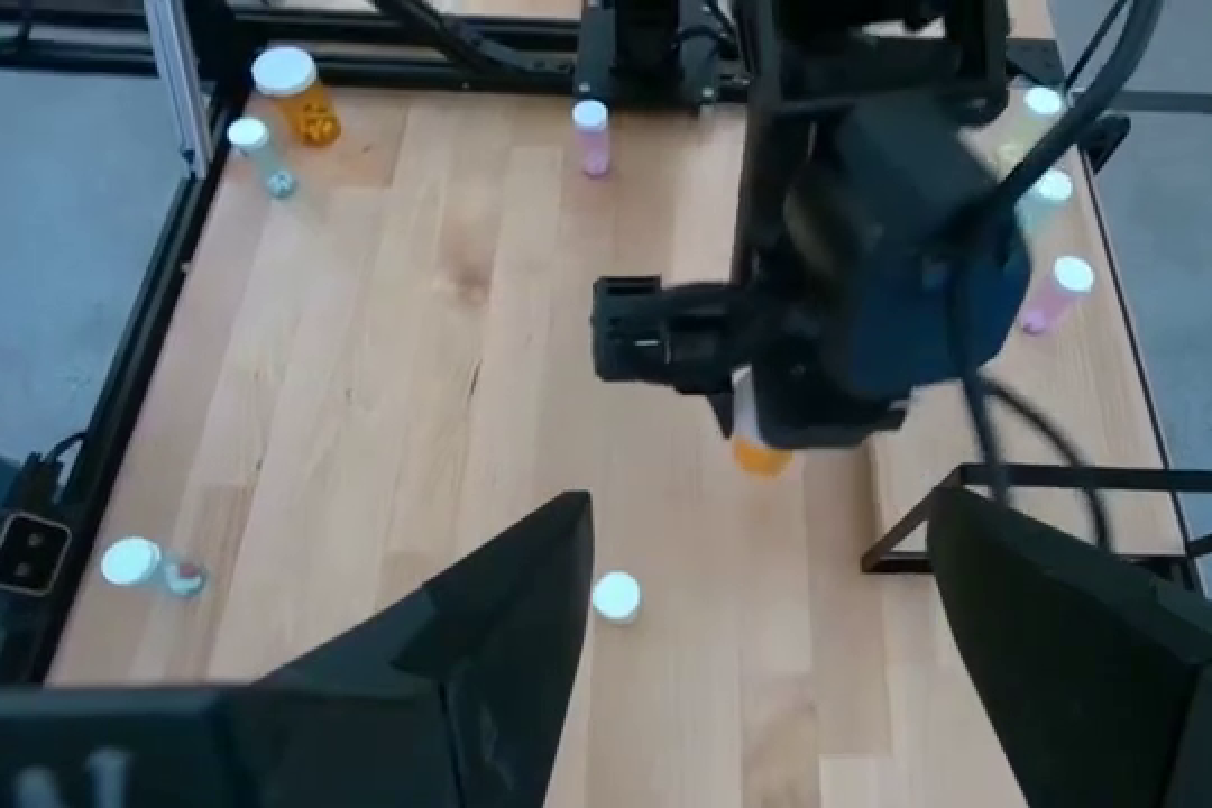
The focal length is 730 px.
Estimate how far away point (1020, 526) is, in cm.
8.7
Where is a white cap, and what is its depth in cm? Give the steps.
Pixel: (283, 68)
Opposite edges: (252, 70), (315, 70)
Size in the image = 315 − 252 = 63 px
Actual size ≈ 4.9 cm
Distance from the camera = focal length × actual size ÷ size in the image = 730 × 4.9 ÷ 63 = 56.8 cm
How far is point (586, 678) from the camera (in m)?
0.452
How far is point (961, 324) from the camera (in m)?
0.214
